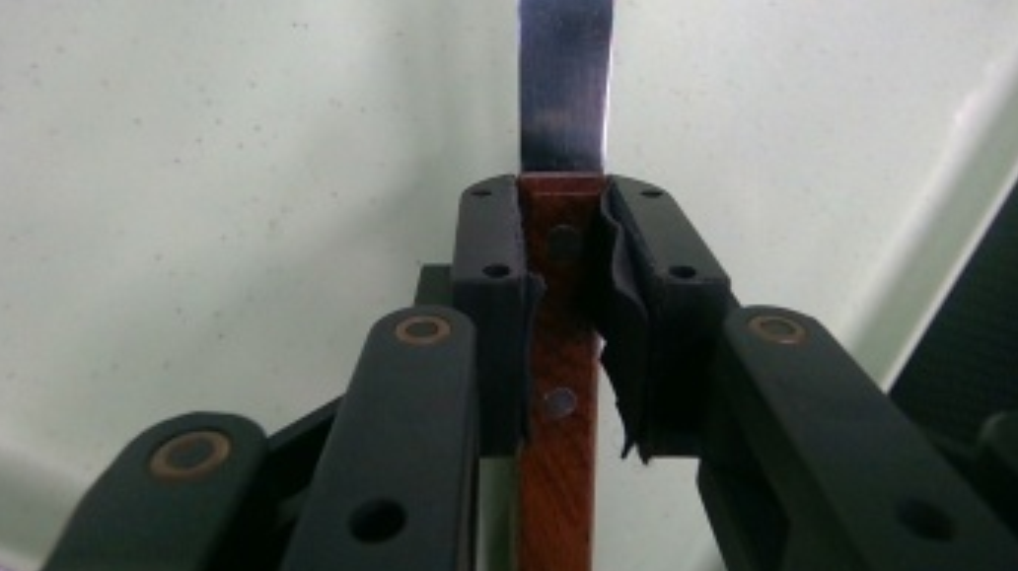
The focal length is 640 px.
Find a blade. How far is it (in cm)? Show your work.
Position in the image: (569, 137)
Endpoints: (522, 36), (611, 36)
Apparent size = 611 − 522 = 89 px
Physical size ≈ 1.3 cm
Depth = focal length × physical size ÷ apparent size = 640 × 1.3 ÷ 89 = 9.3 cm
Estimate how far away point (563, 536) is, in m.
0.11
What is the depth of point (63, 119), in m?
0.10
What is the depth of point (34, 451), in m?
0.10
